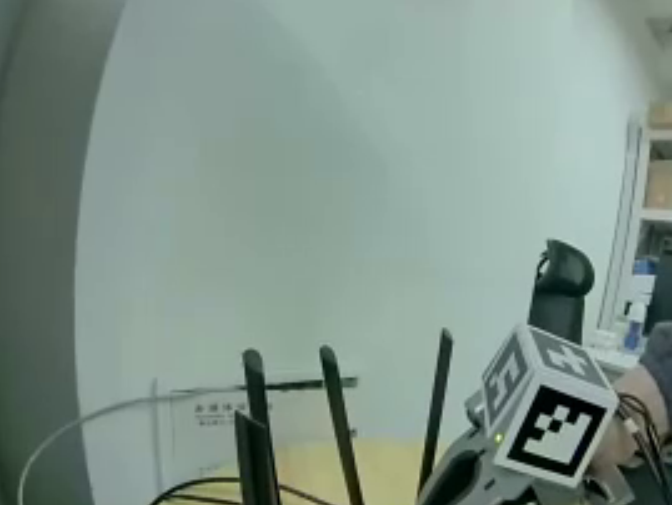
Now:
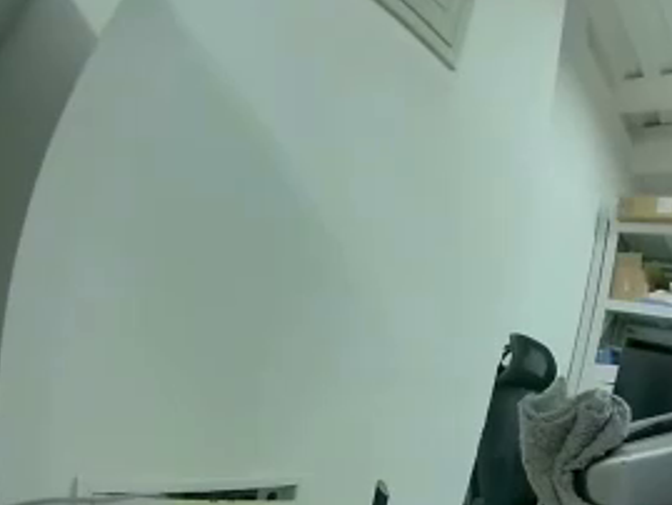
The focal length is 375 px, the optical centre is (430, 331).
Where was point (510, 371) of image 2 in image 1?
[548, 278]
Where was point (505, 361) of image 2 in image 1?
[543, 268]
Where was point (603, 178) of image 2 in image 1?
[631, 85]
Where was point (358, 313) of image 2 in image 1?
[404, 211]
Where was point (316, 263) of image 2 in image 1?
[361, 164]
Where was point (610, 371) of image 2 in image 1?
[648, 281]
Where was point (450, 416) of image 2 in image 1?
[495, 314]
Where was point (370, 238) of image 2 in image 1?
[409, 139]
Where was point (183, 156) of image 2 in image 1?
[231, 71]
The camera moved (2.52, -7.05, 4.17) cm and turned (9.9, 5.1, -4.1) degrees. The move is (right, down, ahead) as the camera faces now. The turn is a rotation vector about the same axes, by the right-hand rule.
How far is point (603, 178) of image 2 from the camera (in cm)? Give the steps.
In image 1: (631, 85)
Lens distortion: too large to triangulate
Depth by eye ~ 202.8 cm
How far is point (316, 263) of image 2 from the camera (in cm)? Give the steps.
In image 1: (361, 164)
Lens distortion: too large to triangulate
Depth by eye ~ 52.9 cm
